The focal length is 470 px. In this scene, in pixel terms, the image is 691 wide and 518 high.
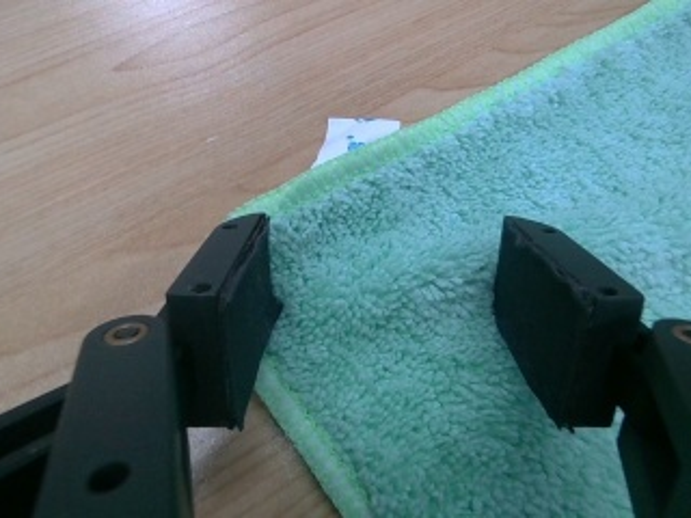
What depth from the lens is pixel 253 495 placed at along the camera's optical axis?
94 millimetres

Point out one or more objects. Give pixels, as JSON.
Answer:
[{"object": "white label", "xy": [355, 139]}]

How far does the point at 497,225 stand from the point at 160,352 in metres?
0.076

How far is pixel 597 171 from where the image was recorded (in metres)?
0.117

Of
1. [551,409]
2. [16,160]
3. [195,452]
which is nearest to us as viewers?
[551,409]

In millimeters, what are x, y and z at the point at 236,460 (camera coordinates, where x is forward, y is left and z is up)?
(96, 22, -41)

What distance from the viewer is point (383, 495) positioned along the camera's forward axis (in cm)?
8.3

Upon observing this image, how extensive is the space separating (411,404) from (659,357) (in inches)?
1.68

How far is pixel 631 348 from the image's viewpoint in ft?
0.225

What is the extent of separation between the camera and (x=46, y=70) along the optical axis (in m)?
0.135

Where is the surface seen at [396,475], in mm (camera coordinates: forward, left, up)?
(84, -9, -39)

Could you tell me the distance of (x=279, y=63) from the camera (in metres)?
0.141

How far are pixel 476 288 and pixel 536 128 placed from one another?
52mm

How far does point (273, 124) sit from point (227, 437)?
82 mm

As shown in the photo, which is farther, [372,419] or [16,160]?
[16,160]

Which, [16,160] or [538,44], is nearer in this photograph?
[16,160]

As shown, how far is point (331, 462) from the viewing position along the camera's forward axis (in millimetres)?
85

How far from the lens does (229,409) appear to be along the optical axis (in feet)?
0.237
